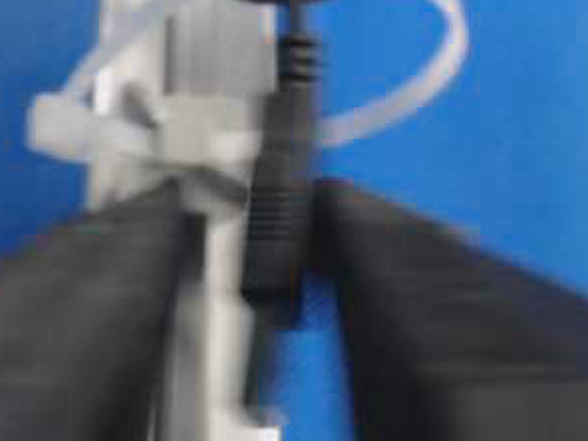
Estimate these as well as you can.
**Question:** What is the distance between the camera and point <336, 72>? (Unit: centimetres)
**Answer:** Approx. 23.8 cm

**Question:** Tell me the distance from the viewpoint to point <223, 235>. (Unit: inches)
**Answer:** Approx. 7.6 in

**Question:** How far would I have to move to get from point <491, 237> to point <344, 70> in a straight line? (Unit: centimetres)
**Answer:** Approx. 4.2 cm

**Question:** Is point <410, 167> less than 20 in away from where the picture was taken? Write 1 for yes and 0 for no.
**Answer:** 1

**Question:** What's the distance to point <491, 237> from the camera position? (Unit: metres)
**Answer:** Approx. 0.230 m

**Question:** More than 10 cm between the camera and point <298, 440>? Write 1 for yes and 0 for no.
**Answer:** 1

